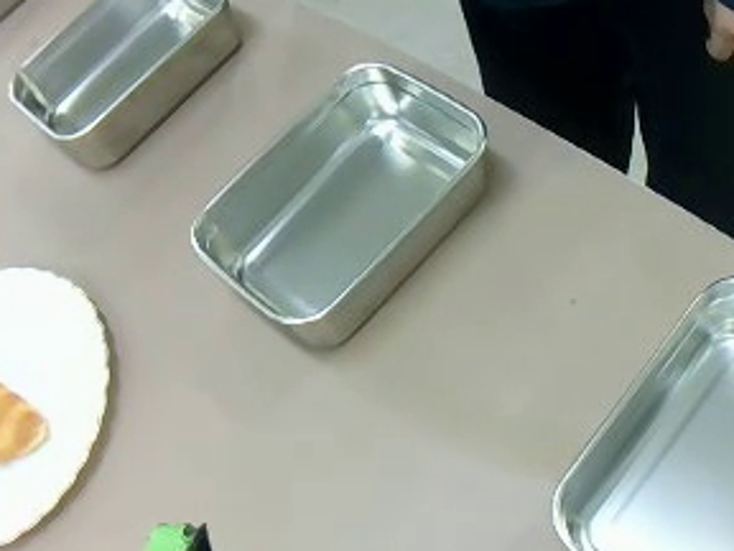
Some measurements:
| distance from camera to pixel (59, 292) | 65.9 centimetres |
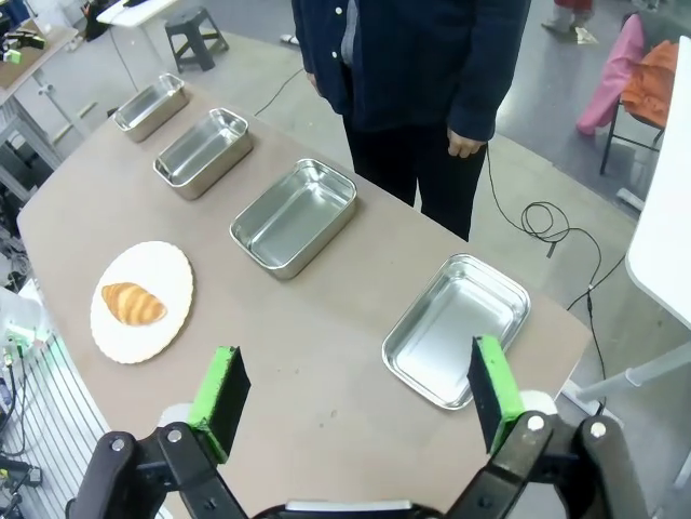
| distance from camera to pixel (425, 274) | 54.9 centimetres |
